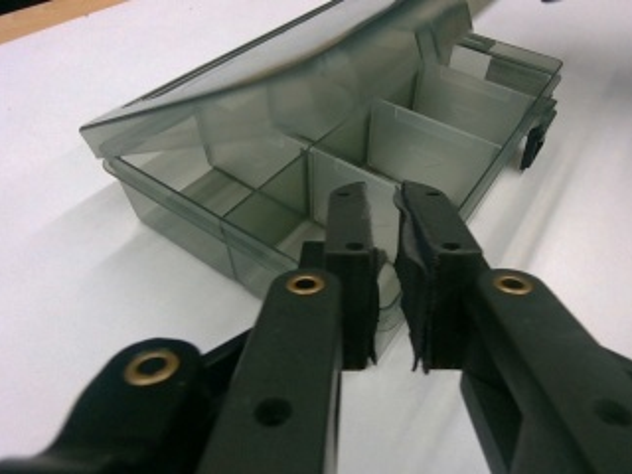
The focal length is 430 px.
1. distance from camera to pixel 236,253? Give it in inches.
6.2 inches
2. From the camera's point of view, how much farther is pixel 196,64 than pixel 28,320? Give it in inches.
5.1 inches
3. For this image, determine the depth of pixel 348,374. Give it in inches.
6.0 inches
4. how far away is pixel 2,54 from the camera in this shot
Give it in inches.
12.0 inches
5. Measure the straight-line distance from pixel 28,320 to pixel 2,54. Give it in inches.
9.0 inches
